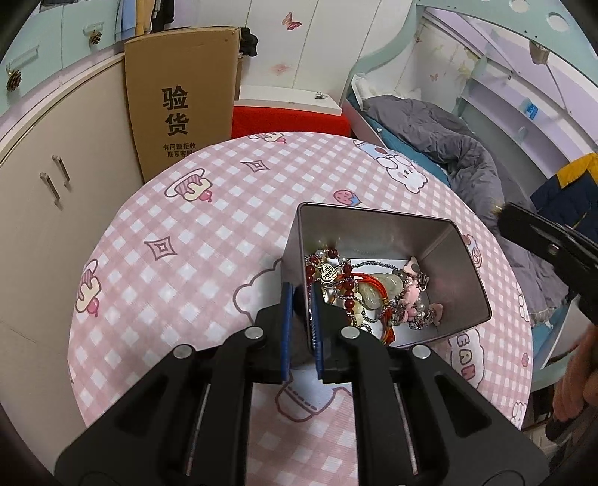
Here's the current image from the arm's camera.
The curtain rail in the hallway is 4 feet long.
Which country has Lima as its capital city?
Peru
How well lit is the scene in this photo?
Bright enough to see clearly
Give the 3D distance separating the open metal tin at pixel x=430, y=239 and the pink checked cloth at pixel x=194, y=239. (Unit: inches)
8.4 inches
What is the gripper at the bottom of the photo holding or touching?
It appears to be gripping the near-left side wall of an open metal container.
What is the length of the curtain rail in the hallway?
The curtain rail in the hallway is 4 feet long.
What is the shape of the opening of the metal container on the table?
Rectangular
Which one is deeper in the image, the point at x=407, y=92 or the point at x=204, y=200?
The point at x=407, y=92
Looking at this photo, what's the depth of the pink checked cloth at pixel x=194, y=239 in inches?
7.3 inches
